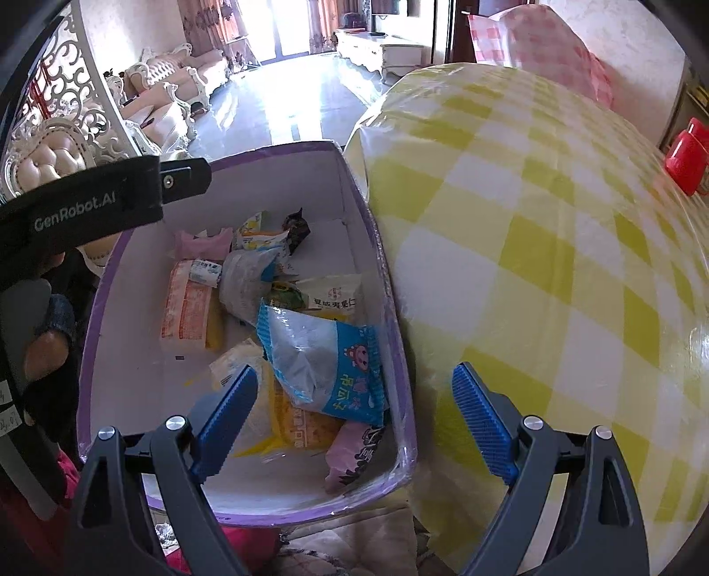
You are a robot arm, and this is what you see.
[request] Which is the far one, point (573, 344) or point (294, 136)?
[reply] Point (294, 136)
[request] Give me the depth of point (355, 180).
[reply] Approximately 21.1 centimetres
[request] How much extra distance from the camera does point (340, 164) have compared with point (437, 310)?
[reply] Approximately 11.2 centimetres
